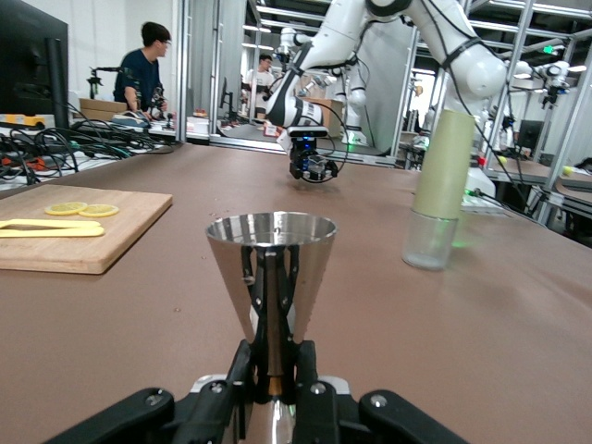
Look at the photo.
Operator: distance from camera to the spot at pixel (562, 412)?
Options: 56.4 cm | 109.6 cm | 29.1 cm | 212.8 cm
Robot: 29.1 cm
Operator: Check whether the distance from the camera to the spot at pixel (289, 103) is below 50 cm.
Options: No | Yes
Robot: No
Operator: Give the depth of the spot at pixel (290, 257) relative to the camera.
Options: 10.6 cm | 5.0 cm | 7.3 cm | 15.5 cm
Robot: 10.6 cm
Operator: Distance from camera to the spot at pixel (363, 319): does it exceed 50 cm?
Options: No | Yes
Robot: No
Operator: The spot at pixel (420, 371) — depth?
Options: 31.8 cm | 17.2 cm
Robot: 31.8 cm
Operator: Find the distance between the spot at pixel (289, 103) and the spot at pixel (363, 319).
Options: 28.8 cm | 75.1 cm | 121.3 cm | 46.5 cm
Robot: 75.1 cm
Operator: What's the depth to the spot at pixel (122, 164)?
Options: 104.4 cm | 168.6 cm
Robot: 104.4 cm
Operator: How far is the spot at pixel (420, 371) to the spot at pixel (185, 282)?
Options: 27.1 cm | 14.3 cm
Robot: 27.1 cm
